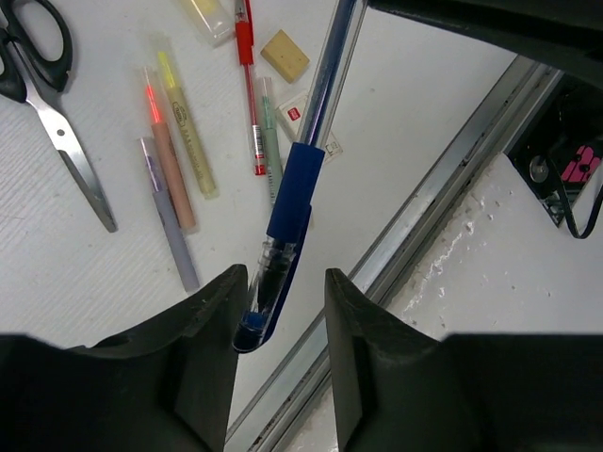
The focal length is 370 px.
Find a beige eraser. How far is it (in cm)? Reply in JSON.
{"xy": [285, 56], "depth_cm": 27.8}
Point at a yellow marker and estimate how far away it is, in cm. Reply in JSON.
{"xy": [172, 87], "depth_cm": 25.4}
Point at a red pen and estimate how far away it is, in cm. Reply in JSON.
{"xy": [243, 27], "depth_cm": 26.8}
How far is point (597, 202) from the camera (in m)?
0.44
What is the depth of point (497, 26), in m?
0.09
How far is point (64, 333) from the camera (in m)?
0.25
